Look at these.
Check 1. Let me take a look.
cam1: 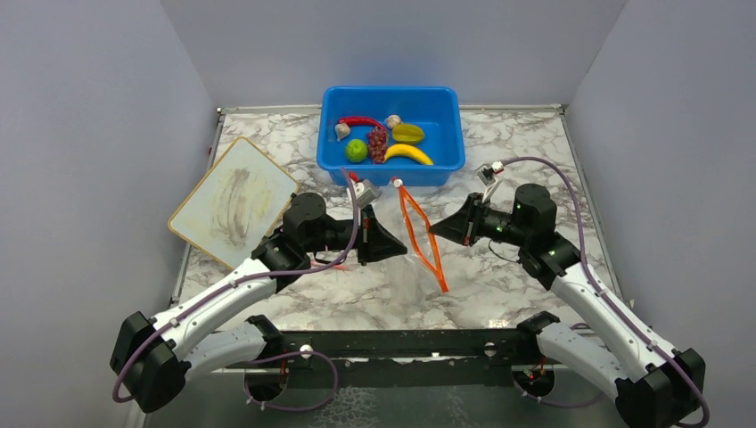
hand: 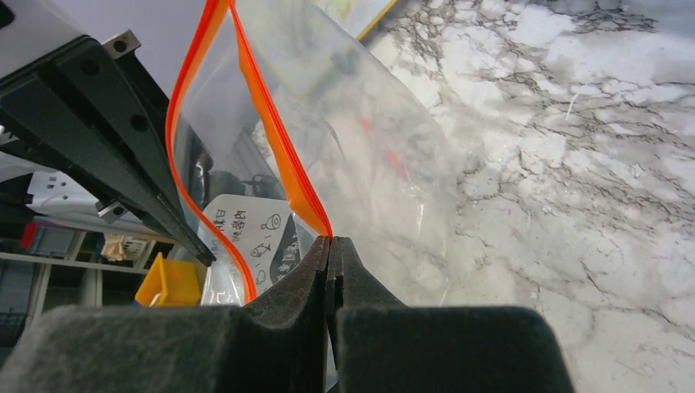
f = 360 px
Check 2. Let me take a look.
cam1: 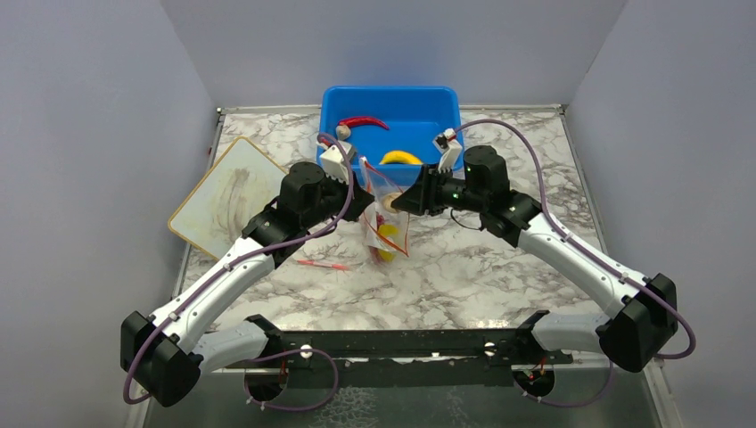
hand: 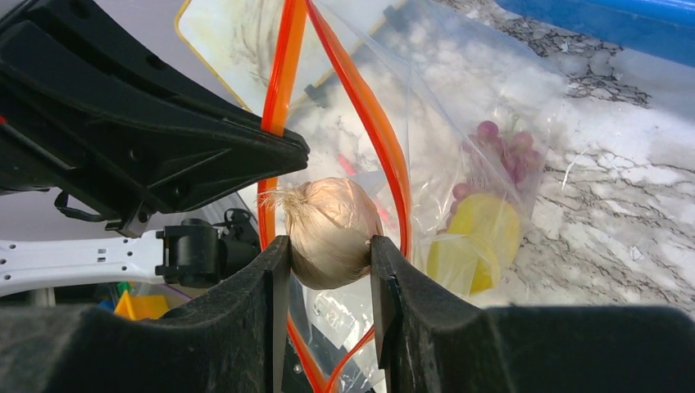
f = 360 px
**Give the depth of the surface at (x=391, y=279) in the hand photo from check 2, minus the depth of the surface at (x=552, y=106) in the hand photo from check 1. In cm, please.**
-22.7 cm

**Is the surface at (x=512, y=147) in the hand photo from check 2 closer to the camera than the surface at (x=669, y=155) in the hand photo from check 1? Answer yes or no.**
No

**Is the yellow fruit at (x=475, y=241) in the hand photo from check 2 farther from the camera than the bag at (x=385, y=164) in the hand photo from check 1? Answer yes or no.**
No

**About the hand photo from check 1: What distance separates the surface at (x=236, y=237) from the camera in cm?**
17.8 cm

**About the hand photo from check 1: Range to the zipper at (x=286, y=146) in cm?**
14.4 cm

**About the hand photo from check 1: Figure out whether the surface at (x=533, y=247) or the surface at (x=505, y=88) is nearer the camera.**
The surface at (x=533, y=247)

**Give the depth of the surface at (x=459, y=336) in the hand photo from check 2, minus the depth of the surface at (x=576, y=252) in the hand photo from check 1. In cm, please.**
-23.8 cm

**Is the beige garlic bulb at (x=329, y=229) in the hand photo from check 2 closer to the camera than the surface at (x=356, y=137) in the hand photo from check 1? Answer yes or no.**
Yes

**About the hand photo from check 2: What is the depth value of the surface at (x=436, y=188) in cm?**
38.5 cm

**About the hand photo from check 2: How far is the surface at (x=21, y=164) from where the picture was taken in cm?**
14.8 cm

